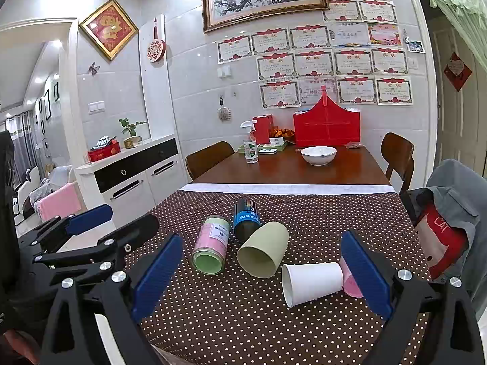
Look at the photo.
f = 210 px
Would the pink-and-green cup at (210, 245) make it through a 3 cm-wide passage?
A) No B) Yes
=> A
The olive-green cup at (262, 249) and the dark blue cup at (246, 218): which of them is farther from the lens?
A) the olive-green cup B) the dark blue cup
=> B
